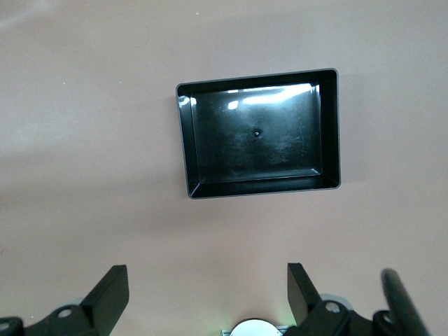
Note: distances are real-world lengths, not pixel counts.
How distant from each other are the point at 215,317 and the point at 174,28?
0.75 m

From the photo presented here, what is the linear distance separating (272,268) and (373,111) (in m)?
0.46

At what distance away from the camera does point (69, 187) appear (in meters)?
0.71

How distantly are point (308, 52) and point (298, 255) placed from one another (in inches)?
19.43

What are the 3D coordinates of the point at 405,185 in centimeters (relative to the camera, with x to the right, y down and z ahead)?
(43.2, 4.0, 64.2)

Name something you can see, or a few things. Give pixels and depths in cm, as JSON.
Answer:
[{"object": "box", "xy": [259, 136], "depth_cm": 64.8}]

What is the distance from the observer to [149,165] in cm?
68.2

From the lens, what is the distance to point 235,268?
2.348 ft

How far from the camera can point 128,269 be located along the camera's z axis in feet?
2.43

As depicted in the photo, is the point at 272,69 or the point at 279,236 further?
the point at 279,236

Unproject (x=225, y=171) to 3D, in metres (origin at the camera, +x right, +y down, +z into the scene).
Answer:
(0.000, 0.007, 0.669)

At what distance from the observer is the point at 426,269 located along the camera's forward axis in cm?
67.5

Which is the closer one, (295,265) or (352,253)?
(295,265)

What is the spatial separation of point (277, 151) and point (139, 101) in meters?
0.36

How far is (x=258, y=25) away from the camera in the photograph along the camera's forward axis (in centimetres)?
60.3

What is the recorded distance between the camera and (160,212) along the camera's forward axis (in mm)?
703

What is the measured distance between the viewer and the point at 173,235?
2.335 feet
